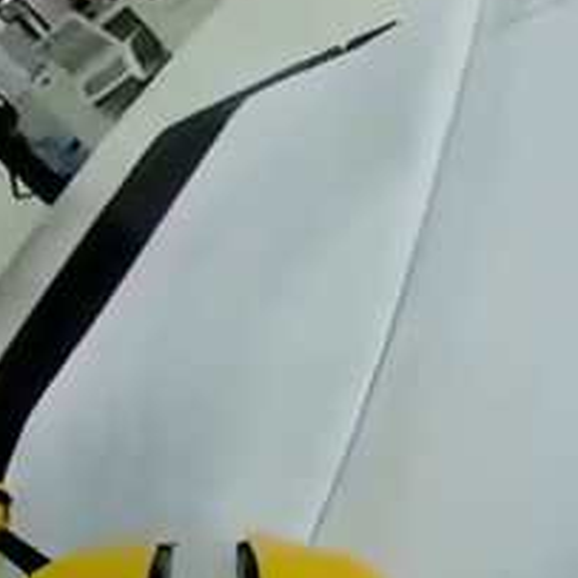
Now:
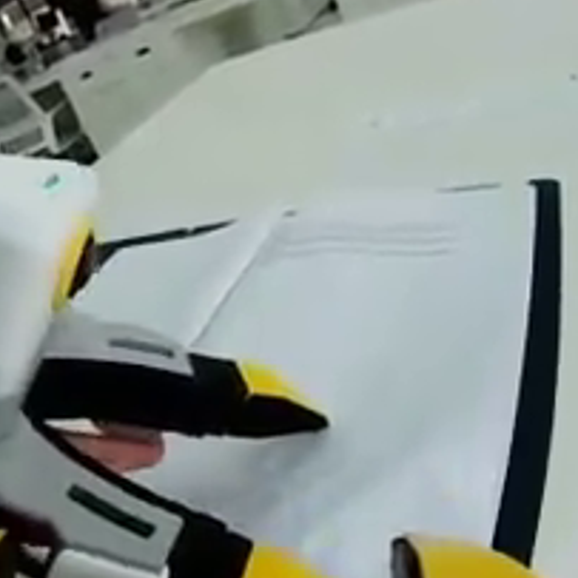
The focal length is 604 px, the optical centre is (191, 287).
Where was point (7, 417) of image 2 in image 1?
moved
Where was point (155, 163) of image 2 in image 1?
[261, 11]
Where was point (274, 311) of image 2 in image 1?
[566, 81]
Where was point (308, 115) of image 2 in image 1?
out of view
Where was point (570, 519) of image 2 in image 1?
out of view
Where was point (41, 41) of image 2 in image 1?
out of view
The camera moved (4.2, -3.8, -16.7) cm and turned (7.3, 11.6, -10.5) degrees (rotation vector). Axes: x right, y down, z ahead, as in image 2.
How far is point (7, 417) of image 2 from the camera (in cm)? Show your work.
Match in image 1: it moved, so can't triangulate
Estimated depth ≈ 15.4 cm
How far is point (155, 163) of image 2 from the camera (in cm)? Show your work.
Match in image 1: (261, 11)
Lens distortion: too large to triangulate
Estimated depth ≈ 75.7 cm
